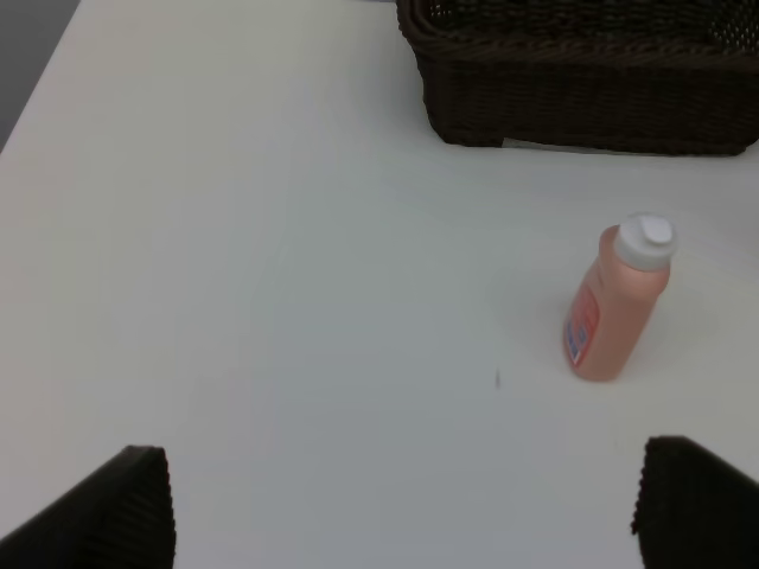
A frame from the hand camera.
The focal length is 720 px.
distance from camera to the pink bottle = 0.34 meters
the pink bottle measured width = 0.04 meters
